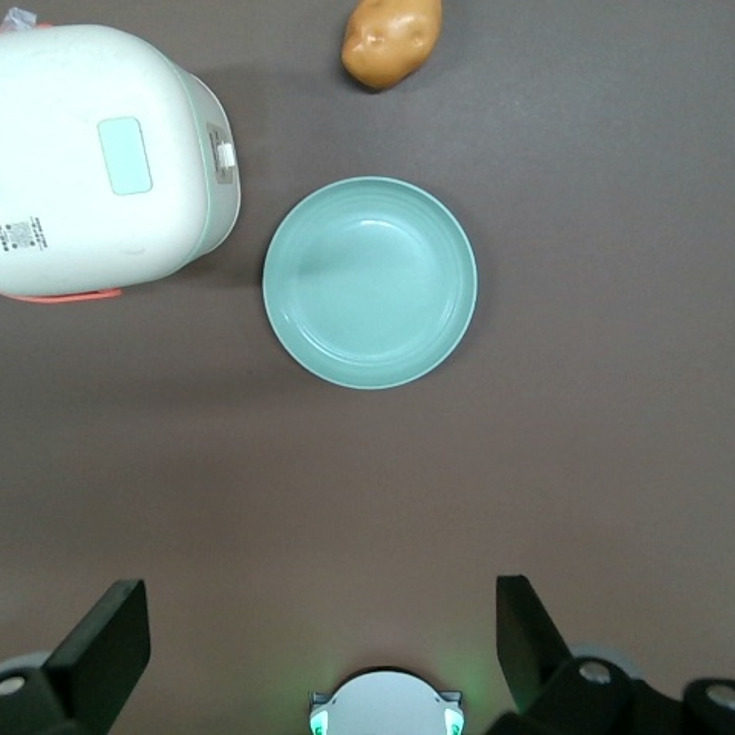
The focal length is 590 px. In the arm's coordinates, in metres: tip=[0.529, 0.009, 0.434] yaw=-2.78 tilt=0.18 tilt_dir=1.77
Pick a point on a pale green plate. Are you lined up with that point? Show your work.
Pale green plate: pixel (371, 282)
Spot straight below the gripper: (369, 286)
Error right in the picture ≈ 0.002 m
Error up in the picture ≈ 0.005 m
Picture right, in the arm's axes = (cos(yaw), sin(yaw)) = (cos(-2.78), sin(-2.78)) = (-0.935, -0.354)
Picture up, in the arm's axes = (-sin(yaw), cos(yaw)) = (0.354, -0.935)
Move = error right · picture right + error up · picture up = 0.002 · (-0.935, -0.354) + 0.005 · (0.354, -0.935) = (0.000, -0.005) m
New position = tip + move = (0.529, 0.009) + (0.000, -0.005) = (0.529, 0.004) m
Distance to move = √(0.000² + (-0.005)²) = 0.005 m
Lined up (within 0.02 m)? 0.005 < 0.02, so yes
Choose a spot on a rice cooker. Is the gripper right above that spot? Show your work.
Rice cooker: pixel (62, 161)
Spot straight below the gripper: (369, 286)
Error right in the picture ≈ -0.183 m
Error up in the picture ≈ 0.114 m
Picture right, in the arm's axes = (cos(yaw), sin(yaw)) = (cos(-2.78), sin(-2.78)) = (-0.935, -0.354)
Picture up, in the arm's axes = (-sin(yaw), cos(yaw)) = (0.354, -0.935)
Move = error right · picture right + error up · picture up = -0.183 · (-0.935, -0.354) + 0.114 · (0.354, -0.935) = (0.211, -0.042) m
New position = tip + move = (0.529, 0.009) + (0.211, -0.042) = (0.740, -0.033) m
Distance to move = √(0.211² + (-0.042)²) = 0.215 m
Lined up (within 0.02 m)? 0.215 ≥ 0.02, so no
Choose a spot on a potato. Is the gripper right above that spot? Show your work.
Potato: pixel (389, 40)
Spot straight below the gripper: (369, 286)
Error right in the picture ≈ 0.021 m
Error up in the picture ≈ 0.203 m
Picture right, in the arm's axes = (cos(yaw), sin(yaw)) = (cos(-2.78), sin(-2.78)) = (-0.935, -0.354)
Picture up, in the arm's axes = (-sin(yaw), cos(yaw)) = (0.354, -0.935)
Move = error right · picture right + error up · picture up = 0.021 · (-0.935, -0.354) + 0.203 · (0.354, -0.935) = (0.052, -0.197) m
New position = tip + move = (0.529, 0.009) + (0.052, -0.197) = (0.581, -0.188) m
Distance to move = √(0.052² + (-0.197)²) = 0.204 m
Lined up (within 0.02 m)? 0.204 ≥ 0.02, so no
